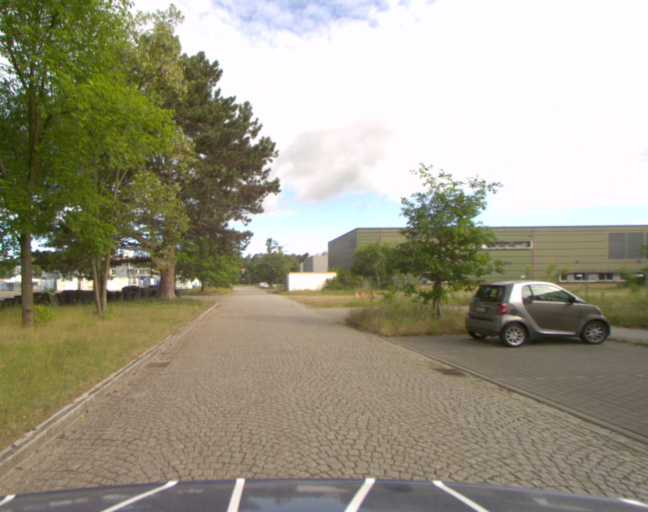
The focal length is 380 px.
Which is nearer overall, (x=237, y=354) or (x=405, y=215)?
(x=237, y=354)

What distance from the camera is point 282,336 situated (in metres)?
11.7

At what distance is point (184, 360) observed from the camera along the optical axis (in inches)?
317

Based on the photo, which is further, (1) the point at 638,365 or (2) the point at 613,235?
(2) the point at 613,235

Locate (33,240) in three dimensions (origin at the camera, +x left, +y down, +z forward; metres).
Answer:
(8.74, -0.54, 10.01)

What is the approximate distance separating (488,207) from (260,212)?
15.9 meters

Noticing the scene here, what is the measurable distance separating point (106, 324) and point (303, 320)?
319 inches

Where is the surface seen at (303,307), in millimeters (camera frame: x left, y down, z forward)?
(1479, 3250, 23962)

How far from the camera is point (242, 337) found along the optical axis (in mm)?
11280

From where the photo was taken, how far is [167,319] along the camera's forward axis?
13339 mm

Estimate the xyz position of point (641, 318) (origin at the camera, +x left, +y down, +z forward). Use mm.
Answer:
(-8973, 1929, 13447)

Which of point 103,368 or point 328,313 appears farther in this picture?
point 328,313

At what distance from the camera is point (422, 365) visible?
876 cm

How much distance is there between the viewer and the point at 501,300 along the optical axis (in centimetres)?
1022

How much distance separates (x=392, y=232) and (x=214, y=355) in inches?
2419

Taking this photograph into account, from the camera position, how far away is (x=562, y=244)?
242 ft

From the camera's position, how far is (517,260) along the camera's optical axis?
72.2 meters

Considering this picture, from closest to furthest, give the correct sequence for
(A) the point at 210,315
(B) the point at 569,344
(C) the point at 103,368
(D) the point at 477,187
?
(C) the point at 103,368
(B) the point at 569,344
(D) the point at 477,187
(A) the point at 210,315

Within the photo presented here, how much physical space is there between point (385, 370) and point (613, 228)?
81.6 meters

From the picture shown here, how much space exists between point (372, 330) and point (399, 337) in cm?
113

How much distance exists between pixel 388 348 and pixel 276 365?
407 cm

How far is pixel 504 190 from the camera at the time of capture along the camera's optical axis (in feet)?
44.8

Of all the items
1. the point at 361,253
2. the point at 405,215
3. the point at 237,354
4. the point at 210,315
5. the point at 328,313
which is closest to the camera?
the point at 237,354
